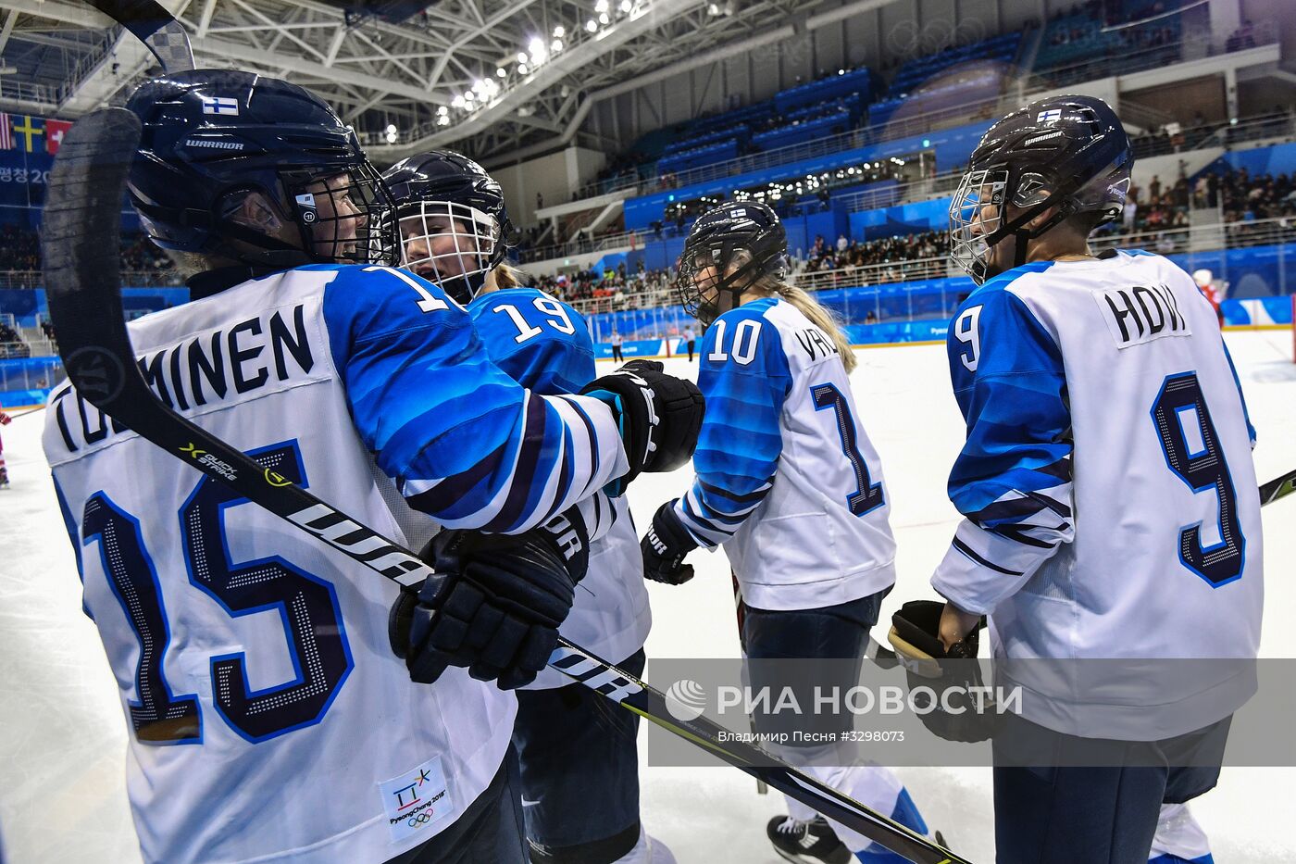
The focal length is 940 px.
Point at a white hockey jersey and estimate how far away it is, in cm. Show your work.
Pixel: (1103, 482)
Opposite edges: (1068, 264), (1150, 734)
Size in pixels = √((1150 − 1068)² + (734 − 264)²) = 477 px
Actual size ≈ 66.4 cm
Depth = focal length × actual size / size in pixels = 940 × 66.4 / 477 = 130.9 cm
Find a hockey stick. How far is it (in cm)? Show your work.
Pixel: (742, 647)
Opposite edges: (729, 569), (761, 793)
Size in pixels = √((761 − 729)² + (793 − 569)²) = 226 px
Actual size ≈ 50.8 cm
Depth = focal length × actual size / size in pixels = 940 × 50.8 / 226 = 211.3 cm
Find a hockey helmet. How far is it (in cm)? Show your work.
Pixel: (1039, 177)
Opposite edges: (950, 243), (1118, 118)
Size in pixels = √((1118 − 950)² + (243 − 118)²) = 209 px
Actual size ≈ 32.5 cm
Depth = focal length × actual size / size in pixels = 940 × 32.5 / 209 = 146.2 cm
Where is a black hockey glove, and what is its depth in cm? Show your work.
Pixel: (490, 602)
Opposite edges: (405, 659), (586, 540)
Size in pixels = √((586 − 405)² + (659 − 540)²) = 217 px
Actual size ≈ 23.8 cm
Depth = focal length × actual size / size in pixels = 940 × 23.8 / 217 = 103.1 cm
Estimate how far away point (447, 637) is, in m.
1.006
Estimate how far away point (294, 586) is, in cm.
100.8
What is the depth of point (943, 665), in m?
1.448
